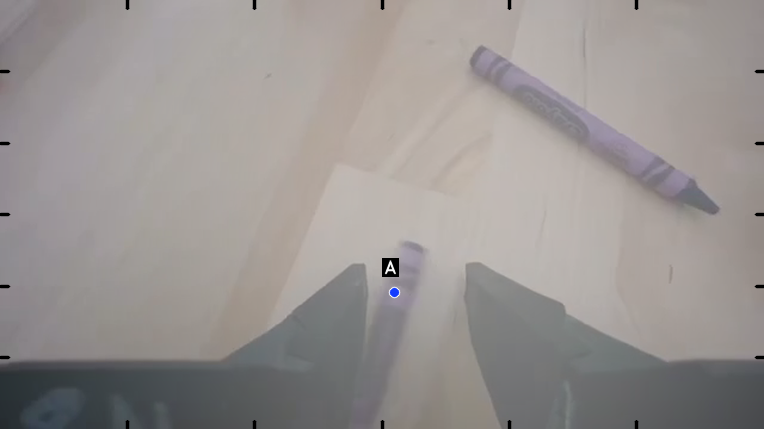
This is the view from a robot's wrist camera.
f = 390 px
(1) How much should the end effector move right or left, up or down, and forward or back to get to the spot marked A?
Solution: Move the gripper 7 millimetres to the left, 2 millimetres down and 0 millimetres back.
